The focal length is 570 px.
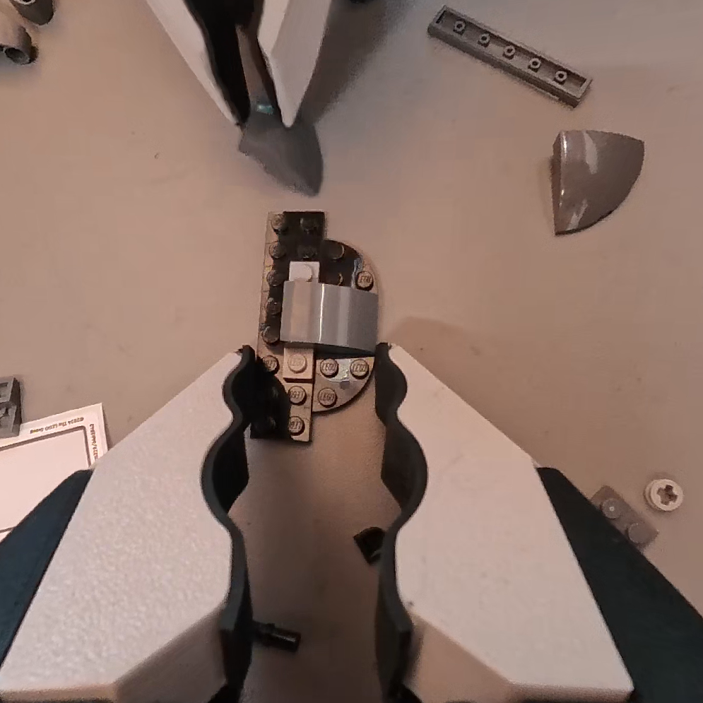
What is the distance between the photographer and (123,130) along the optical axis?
6.96 inches

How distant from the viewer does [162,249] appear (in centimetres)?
16.7

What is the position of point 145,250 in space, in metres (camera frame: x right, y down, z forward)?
(-0.061, -0.028, 0.167)

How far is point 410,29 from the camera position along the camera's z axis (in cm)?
18.0

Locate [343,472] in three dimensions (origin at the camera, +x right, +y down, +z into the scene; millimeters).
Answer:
(-3, 33, 148)

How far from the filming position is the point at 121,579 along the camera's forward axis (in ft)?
0.230

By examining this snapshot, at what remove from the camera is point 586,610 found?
6.9 centimetres

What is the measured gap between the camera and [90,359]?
0.159 m

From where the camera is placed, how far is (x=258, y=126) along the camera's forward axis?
17.2 cm

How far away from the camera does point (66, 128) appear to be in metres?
0.178

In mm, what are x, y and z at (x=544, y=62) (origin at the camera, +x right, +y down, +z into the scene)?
(53, -79, 172)

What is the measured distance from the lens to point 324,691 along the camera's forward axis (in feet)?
0.441
